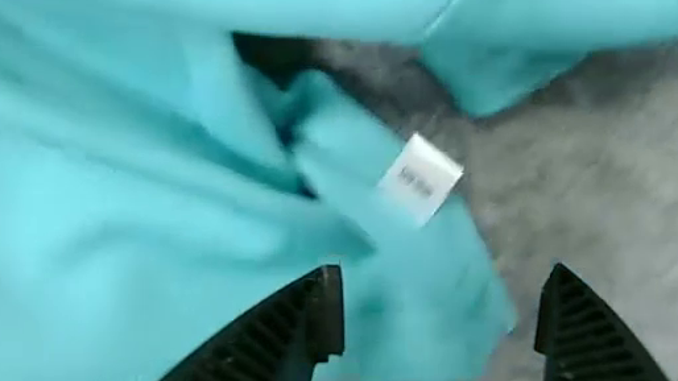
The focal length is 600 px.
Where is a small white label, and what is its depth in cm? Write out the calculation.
Location: (417, 182)
Edge pixels: (394, 161), (446, 200)
Apparent span = √((446 − 394)² + (200 − 161)²) = 65 px
True span ≈ 1.7 cm
Depth = focal length × true span ÷ apparent span = 600 × 1.7 ÷ 65 = 15.7 cm
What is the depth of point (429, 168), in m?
0.150
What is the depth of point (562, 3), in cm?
11.6
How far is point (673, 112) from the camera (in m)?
0.179
